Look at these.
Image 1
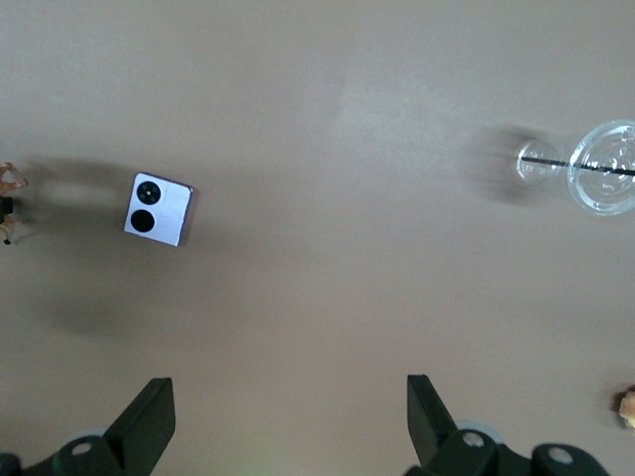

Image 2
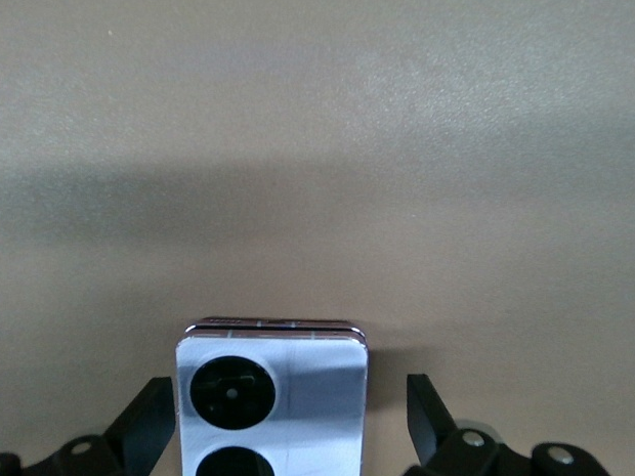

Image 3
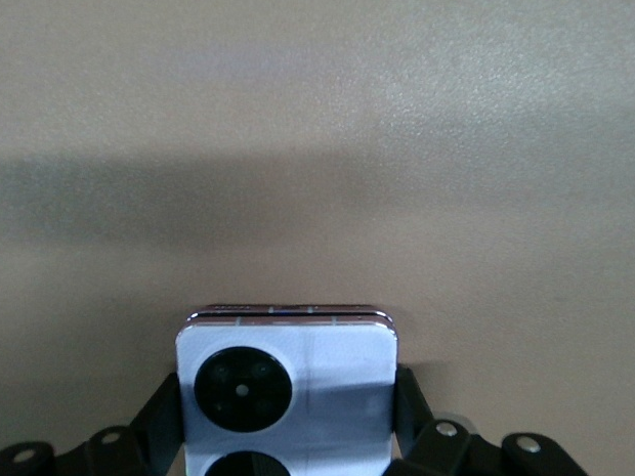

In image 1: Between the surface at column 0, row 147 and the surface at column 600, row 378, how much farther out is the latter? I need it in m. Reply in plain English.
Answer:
From the camera, the surface at column 600, row 378 is more distant than the surface at column 0, row 147 by 0.106m.
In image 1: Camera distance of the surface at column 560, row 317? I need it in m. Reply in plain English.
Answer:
Along the camera's viewing axis, the surface at column 560, row 317 is 0.605m out.
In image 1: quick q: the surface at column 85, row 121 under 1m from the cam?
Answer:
Yep.
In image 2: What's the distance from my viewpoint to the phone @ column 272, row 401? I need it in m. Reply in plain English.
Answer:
The range from the camera to the phone @ column 272, row 401 is 0.152m.
